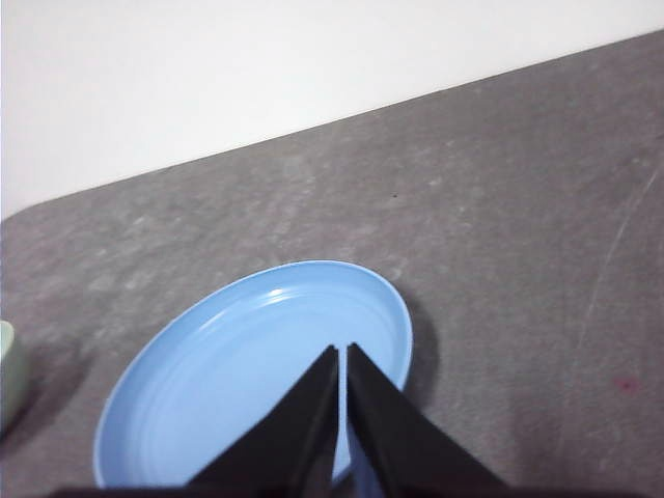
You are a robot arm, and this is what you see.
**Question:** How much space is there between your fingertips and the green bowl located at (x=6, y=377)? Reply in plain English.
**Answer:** That's about 331mm.

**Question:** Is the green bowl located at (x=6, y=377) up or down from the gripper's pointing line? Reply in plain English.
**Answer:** You'd move down.

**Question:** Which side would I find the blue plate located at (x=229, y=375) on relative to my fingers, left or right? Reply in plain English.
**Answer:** I'm going with left.

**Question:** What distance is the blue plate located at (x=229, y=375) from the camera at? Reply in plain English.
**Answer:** It's roughly 320mm from the lens.

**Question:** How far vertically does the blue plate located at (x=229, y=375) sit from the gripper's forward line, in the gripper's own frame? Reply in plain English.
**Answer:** The blue plate located at (x=229, y=375) is 125mm down.

